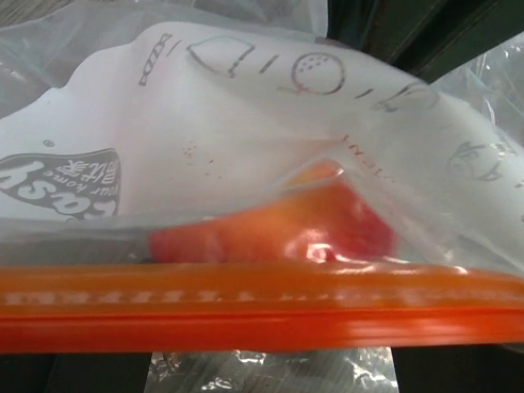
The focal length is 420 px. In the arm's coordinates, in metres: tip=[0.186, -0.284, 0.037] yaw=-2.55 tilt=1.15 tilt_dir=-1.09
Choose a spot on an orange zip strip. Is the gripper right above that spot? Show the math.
Orange zip strip: at (305, 315)
Going straight down, the gripper lands at: (272, 268)
Offset right in the picture ~ -0.014 m, after correcting for the viewing angle (in raw pixels, the point is right of the landing spot)
Offset up in the picture ~ -0.019 m
Picture right, in the arm's axes = (cos(yaw), sin(yaw)) = (cos(-2.55), sin(-2.55)) = (-0.830, -0.558)
Picture up, in the arm's axes = (-sin(yaw), cos(yaw)) = (0.558, -0.830)
Move = offset right * picture right + offset up * picture up = -0.014 * (-0.830, -0.558) + (-0.019) * (0.558, -0.830) = (0.001, 0.024) m
New position = tip + move = (0.186, -0.284) + (0.001, 0.024) = (0.187, -0.260) m
Distance to move = sqrt(0.001**2 + 0.024**2) = 0.024 m
Lined up (within 0.02 m)? 0.024 >= 0.02, so no
